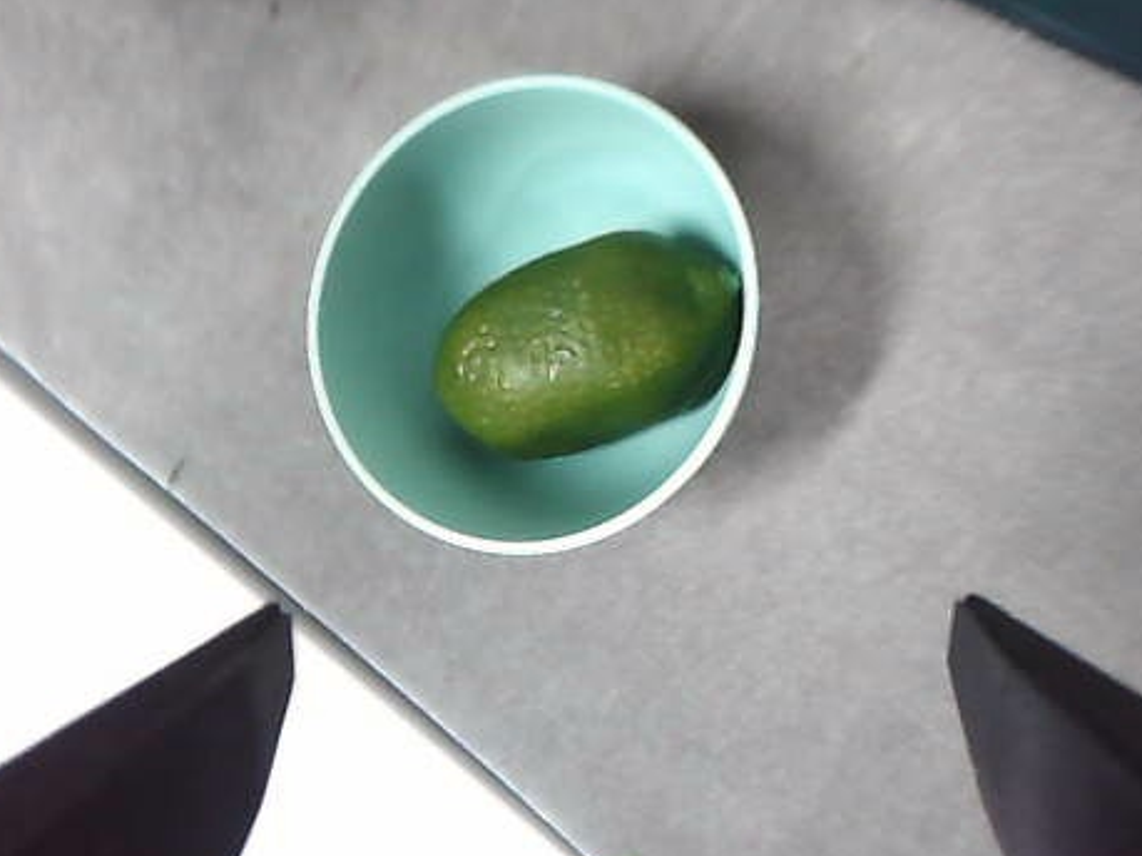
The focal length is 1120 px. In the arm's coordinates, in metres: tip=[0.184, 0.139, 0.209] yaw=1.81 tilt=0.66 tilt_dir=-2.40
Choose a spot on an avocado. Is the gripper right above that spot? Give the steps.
Avocado: pixel (583, 342)
Spot straight below the gripper: (869, 615)
Error right in the picture ≈ -0.057 m
Error up in the picture ≈ 0.063 m
Picture right, in the arm's axes = (cos(yaw), sin(yaw)) = (cos(1.81), sin(1.81)) = (-0.237, 0.972)
Picture up, in the arm's axes = (-sin(yaw), cos(yaw)) = (-0.972, -0.237)
Move = error right * picture right + error up * picture up = -0.057 * (-0.237, 0.972) + 0.063 * (-0.972, -0.237) = (-0.048, -0.070) m
New position = tip + move = (0.184, 0.139) + (-0.048, -0.070) = (0.136, 0.069) m
Length of the move = sqrt((-0.048)^2 + (-0.070)^2) = 0.085 m
Lined up (within 0.02 m)? 0.085 >= 0.02, so no
